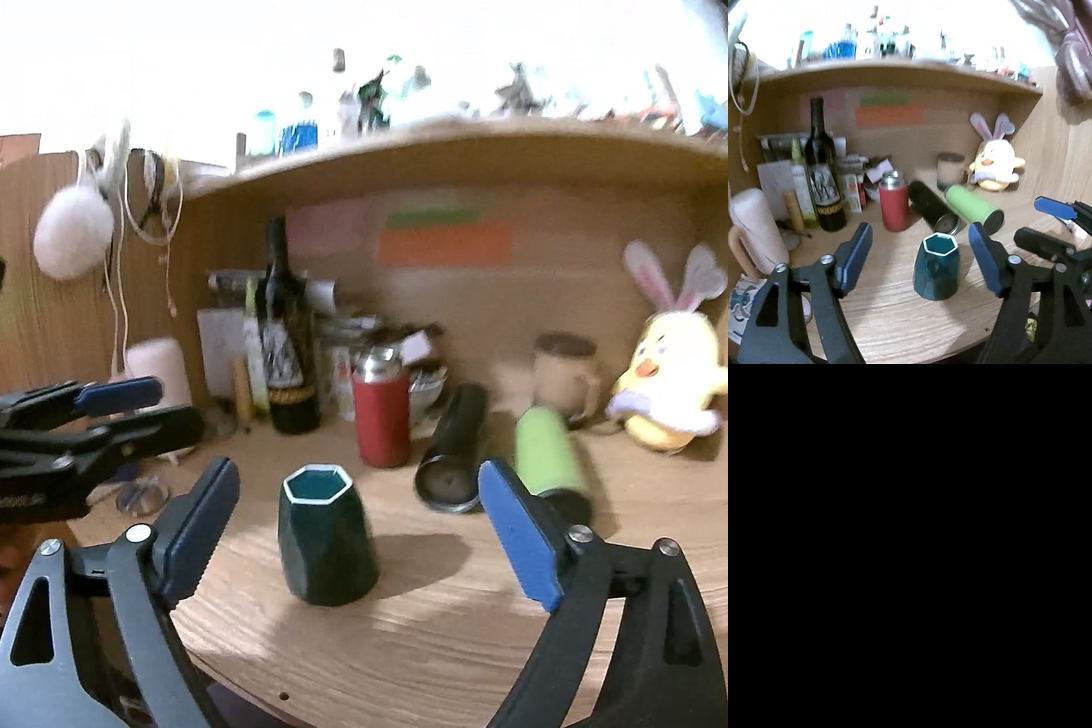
What is the direct line distance between the wine bottle seen at (x=823, y=174) and the green flask seen at (x=973, y=209)? [centimeters]
=> 32.7 centimetres
Estimate the real-world distance between the surface at (x=1022, y=185) and the dark teal faceted cup seen at (x=937, y=269). [centimeters]
=> 50.1 centimetres
ok so the wine bottle seen at (x=823, y=174) and the green flask seen at (x=973, y=209), which one is further away from the camera in this shot
=> The green flask
I'm wondering how far the yellow plush chick seen at (x=996, y=165) is from the black flask seen at (x=935, y=210). [centimeters]
=> 28.7 centimetres
I need to know which of the wooden desk seen at (x=893, y=314) and the black flask seen at (x=935, y=210) is farther from the camera.
=> The black flask
Find the real distance, not the image one, between the red flask seen at (x=893, y=204) and the wooden desk seen at (x=893, y=314). [centimeters]
=> 20.9 centimetres
How far apart are the surface at (x=935, y=148) and the surface at (x=979, y=303) in real space, point to point? [centimeters]
=> 48.5 centimetres
